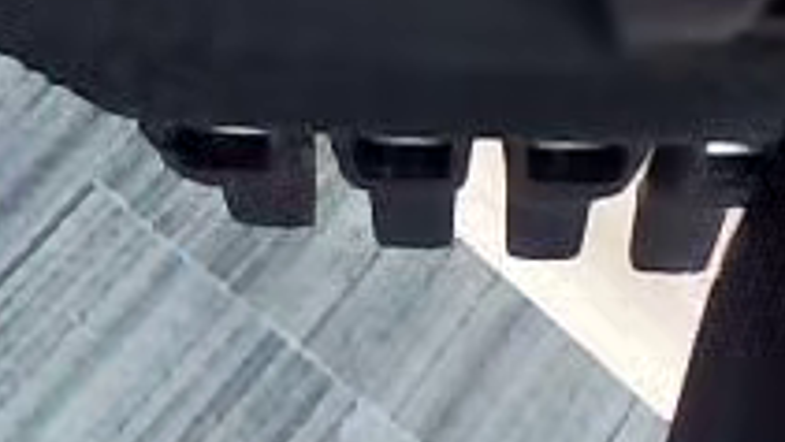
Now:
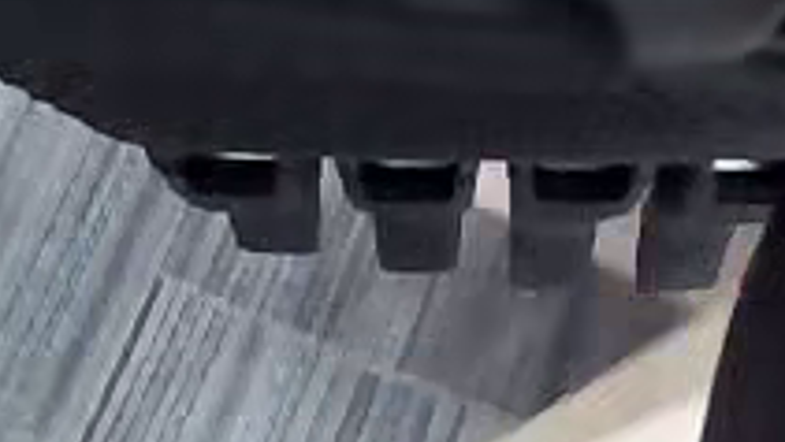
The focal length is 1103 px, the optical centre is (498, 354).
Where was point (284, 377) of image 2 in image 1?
[187, 316]
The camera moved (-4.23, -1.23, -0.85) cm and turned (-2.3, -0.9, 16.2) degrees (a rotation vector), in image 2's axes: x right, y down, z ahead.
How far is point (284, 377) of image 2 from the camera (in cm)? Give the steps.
In image 1: (187, 316)
Lens distortion: small
Corrected for the turn = (187, 316) rotated by (2.3, 0.9, -16.2) degrees = (201, 358)
Shift in x = 201 - 284 = -83 px
Pixels from centre = 201 - 498 = -297 px
Depth = (focal length * move right - pixels from centre * move ahead) / shift = (1103 * (-4.23) - (-297) * (-0.85)) / (-83) = (-4665.69 - 252.45) / (-83) = -4918.14 / (-83) = 59.3 cm
